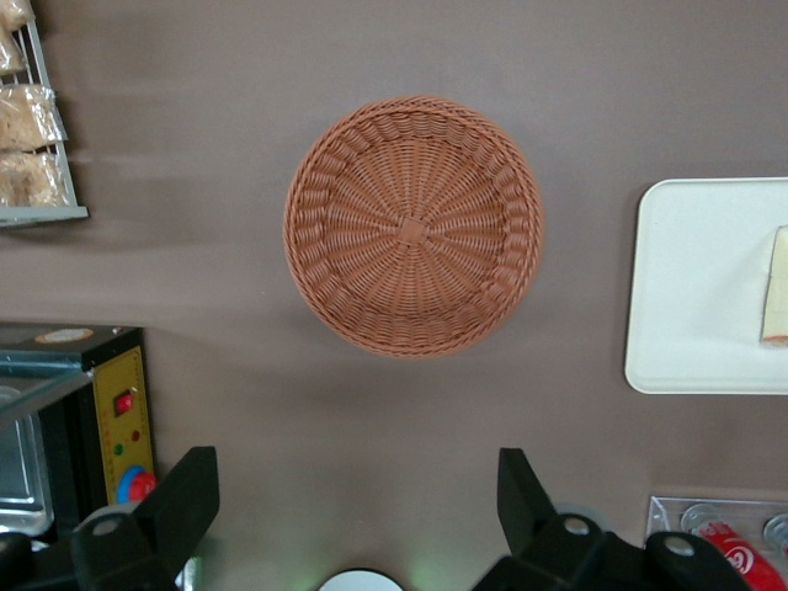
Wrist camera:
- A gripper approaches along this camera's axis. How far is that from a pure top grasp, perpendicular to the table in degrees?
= 13
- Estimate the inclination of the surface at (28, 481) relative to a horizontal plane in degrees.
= 9
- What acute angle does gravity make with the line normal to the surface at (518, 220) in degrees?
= 54
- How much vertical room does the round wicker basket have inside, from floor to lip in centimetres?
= 4.9
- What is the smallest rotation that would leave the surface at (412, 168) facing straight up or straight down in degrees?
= 3
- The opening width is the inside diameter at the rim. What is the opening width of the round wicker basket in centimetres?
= 27.4
